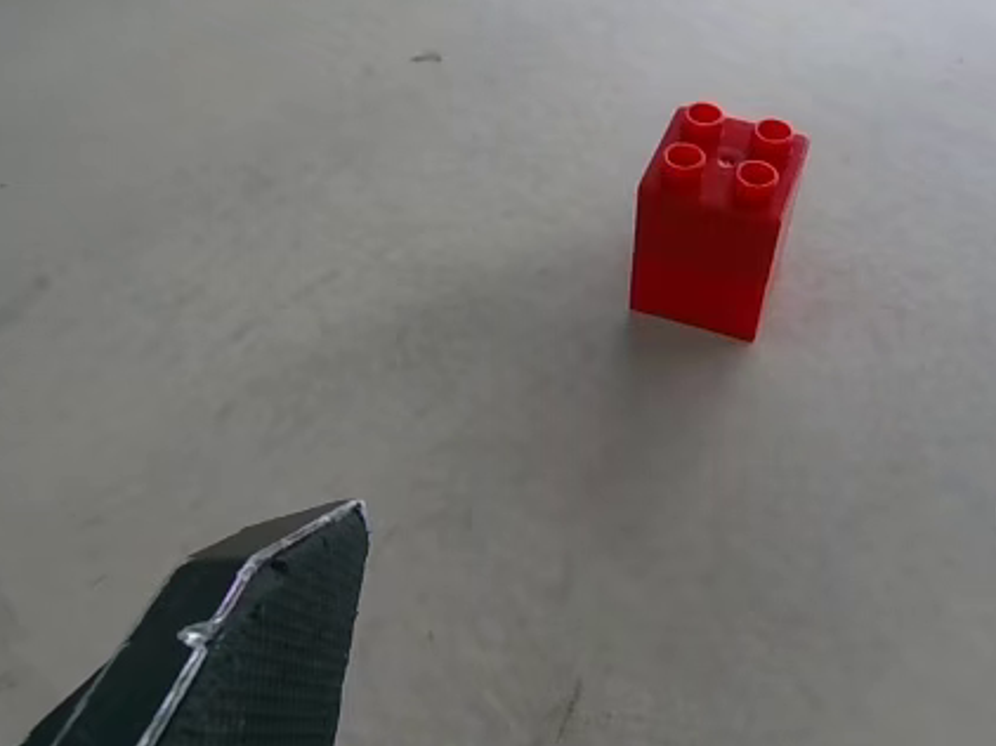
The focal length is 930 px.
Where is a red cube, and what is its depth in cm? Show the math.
Location: (718, 220)
Edges: (680, 322), (738, 115)
Apparent size = sqrt((738 - 680)^2 + (322 - 115)^2) = 215 px
Actual size ≈ 4.7 cm
Distance from the camera = focal length * actual size / apparent size = 930 * 4.7 / 215 = 20.3 cm
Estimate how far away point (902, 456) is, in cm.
19.0
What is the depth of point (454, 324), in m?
0.209
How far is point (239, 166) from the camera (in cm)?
24.0
